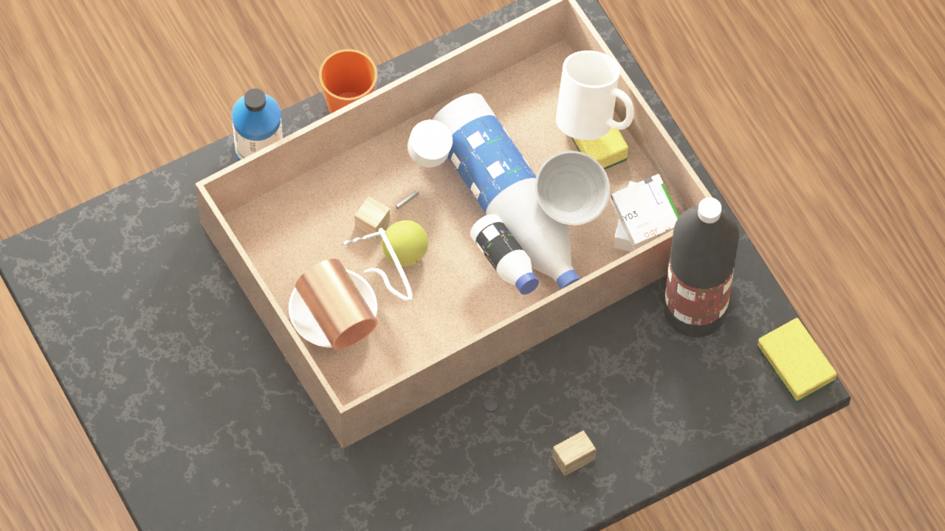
<question>distance from the cap at [430, 143] to the mug at [336, 304]? Answer in a sentence.</question>
<answer>The cap at [430, 143] and the mug at [336, 304] are 0.29 m apart.</answer>
<question>distance from the spot at [642, 157] to the cube at [371, 216]? Answer in a sentence.</question>
<answer>The spot at [642, 157] and the cube at [371, 216] are 0.40 m apart.</answer>
<question>distance from the bowl at [572, 187] to the spot at [122, 175]? Answer in a sentence.</question>
<answer>The bowl at [572, 187] and the spot at [122, 175] are 1.22 m apart.</answer>
<question>distance from the spot at [199, 236] to the spot at [6, 54]? Answer in a sentence.</question>
<answer>The spot at [199, 236] and the spot at [6, 54] are 1.15 m apart.</answer>
<question>distance from the spot at [364, 285] to the spot at [669, 189]? Answer in a sentence.</question>
<answer>The spot at [364, 285] and the spot at [669, 189] are 0.46 m apart.</answer>
<question>Is the separation between the bowl at [572, 187] and the camera under 8 m? Reply YES or NO.</question>
<answer>YES</answer>
<question>depth of the cube at [371, 216]
Answer in a sentence.</question>
<answer>The cube at [371, 216] sits 5.32 m from the camera.</answer>
